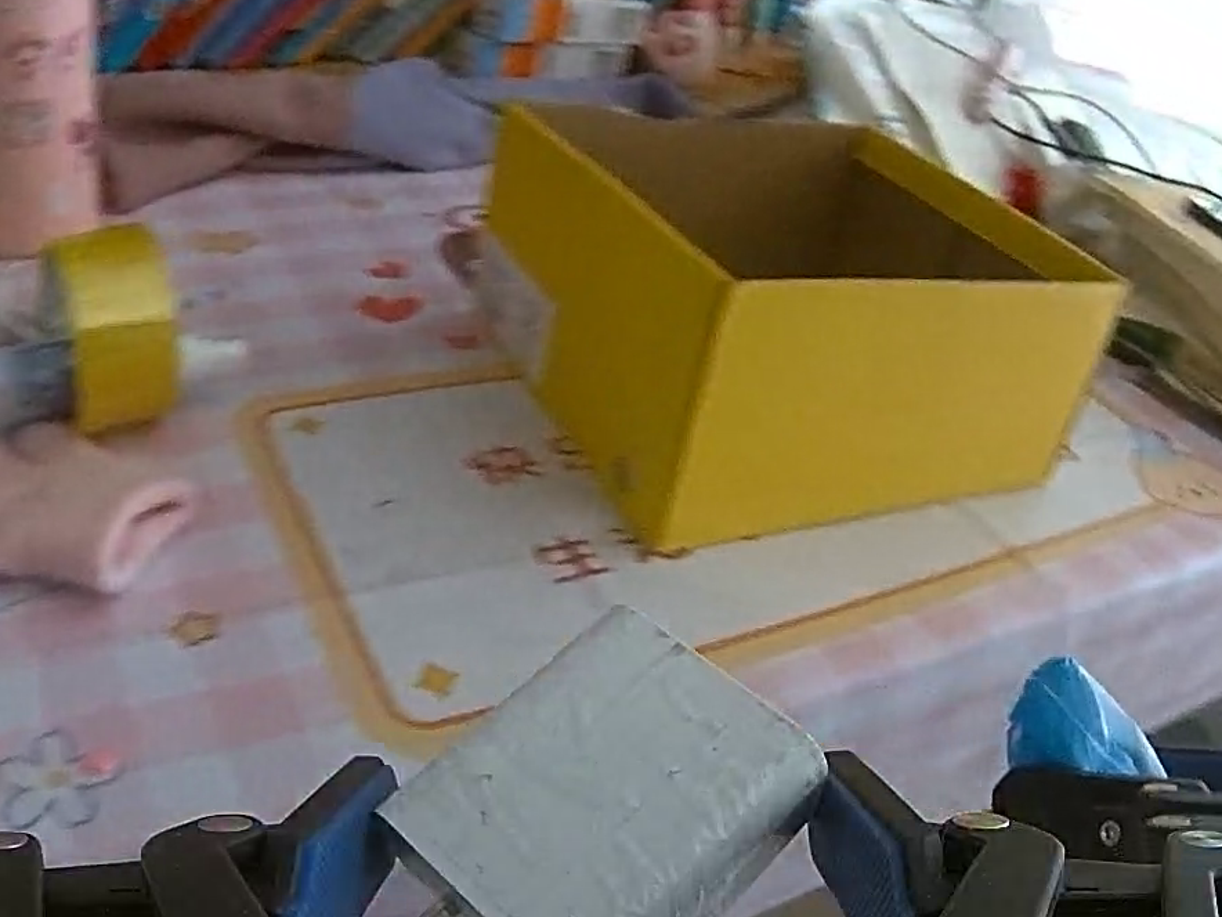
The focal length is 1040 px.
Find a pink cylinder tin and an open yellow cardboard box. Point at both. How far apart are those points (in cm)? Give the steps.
Pink cylinder tin: at (33, 111), depth ≈ 46.2 cm
Open yellow cardboard box: at (814, 346), depth ≈ 36.1 cm
Gap across the image ≈ 41.5 cm
Depth gap = 46.2 - 36.1 = 10.1 cm
Total distance = sqrt(gap across the image^2 + depth gap^2) = sqrt(41.5^2 + 10.1^2) = 42.7 cm
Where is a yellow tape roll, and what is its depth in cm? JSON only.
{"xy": [116, 325], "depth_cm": 34.4}
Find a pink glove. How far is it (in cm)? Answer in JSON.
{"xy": [33, 505], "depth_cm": 32.9}
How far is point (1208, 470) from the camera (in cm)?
55.9
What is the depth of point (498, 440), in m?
0.44
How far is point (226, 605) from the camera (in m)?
0.33
